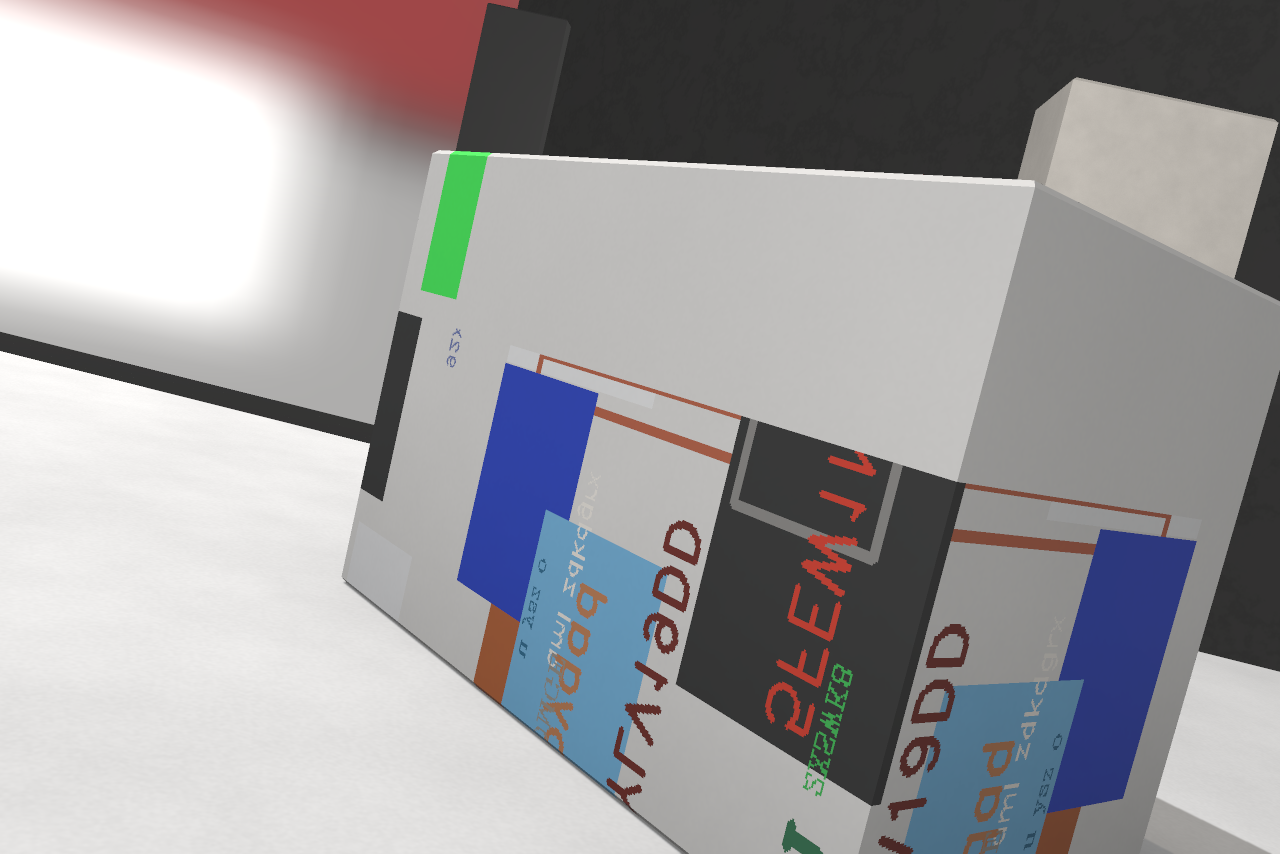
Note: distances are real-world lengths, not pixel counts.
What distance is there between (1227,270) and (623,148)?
3.323m

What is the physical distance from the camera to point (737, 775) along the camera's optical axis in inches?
4.78

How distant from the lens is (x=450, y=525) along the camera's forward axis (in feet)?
0.572

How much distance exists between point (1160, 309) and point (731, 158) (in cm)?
387.8

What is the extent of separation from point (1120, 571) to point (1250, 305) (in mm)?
37

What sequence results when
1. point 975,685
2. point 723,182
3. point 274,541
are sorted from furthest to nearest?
point 274,541 > point 723,182 > point 975,685

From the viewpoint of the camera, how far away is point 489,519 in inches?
6.53

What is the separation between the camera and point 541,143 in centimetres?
319.7

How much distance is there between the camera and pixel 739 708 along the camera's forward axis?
0.123 metres

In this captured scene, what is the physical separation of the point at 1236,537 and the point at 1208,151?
4.698 feet

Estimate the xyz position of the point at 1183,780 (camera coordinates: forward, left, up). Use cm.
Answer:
(20.2, -9.9, -6.4)

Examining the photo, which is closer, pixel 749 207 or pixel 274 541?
pixel 749 207

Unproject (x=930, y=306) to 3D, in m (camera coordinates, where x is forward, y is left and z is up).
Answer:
(0.110, -0.029, 0.012)

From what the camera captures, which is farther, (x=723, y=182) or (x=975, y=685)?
(x=723, y=182)

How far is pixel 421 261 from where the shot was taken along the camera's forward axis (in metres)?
0.192

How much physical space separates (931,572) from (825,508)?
15mm

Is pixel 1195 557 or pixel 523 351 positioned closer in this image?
pixel 1195 557

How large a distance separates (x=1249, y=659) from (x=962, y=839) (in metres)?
2.625

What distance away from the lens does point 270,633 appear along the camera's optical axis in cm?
16.6

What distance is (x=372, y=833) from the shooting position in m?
0.115

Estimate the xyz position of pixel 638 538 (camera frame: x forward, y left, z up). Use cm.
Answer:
(13.9, 0.0, -1.4)

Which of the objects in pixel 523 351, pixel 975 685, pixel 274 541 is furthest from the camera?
pixel 274 541

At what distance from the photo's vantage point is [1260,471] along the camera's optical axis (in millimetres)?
2401
